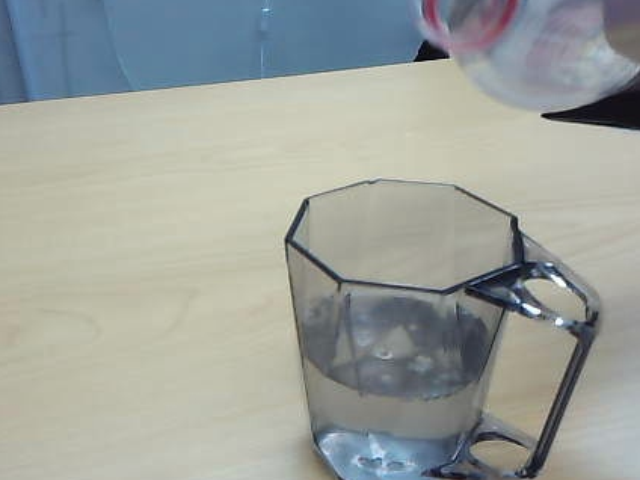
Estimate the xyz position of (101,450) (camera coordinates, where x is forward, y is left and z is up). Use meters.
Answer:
(0.281, 0.092, -0.088)

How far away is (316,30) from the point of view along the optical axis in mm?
1914

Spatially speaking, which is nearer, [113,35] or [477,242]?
[477,242]

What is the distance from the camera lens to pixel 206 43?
1.836 meters

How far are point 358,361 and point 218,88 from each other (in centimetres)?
52.1

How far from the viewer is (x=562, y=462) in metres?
0.279

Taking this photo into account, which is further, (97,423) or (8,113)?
(8,113)

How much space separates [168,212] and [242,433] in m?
0.216

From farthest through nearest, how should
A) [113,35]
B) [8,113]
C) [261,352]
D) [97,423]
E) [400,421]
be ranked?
[113,35] > [8,113] > [261,352] > [97,423] > [400,421]

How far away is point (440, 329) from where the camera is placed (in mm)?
218

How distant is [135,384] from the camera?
0.317m

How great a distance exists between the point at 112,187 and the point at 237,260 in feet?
0.463

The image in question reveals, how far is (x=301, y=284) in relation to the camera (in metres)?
0.229

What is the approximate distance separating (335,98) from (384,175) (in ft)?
0.591

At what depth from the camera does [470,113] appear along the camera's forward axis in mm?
638

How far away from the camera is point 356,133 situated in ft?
1.952

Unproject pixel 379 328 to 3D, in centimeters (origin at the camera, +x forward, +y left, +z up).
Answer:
(21.8, -1.9, -2.8)

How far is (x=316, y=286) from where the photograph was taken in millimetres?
220

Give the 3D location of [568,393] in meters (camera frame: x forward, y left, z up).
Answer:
(0.221, -0.080, -0.049)

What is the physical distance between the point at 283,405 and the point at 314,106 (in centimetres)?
40.1

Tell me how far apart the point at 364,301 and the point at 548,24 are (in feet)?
0.360

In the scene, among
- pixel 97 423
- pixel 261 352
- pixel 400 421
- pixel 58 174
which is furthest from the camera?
pixel 58 174

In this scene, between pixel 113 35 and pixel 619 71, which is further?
pixel 113 35
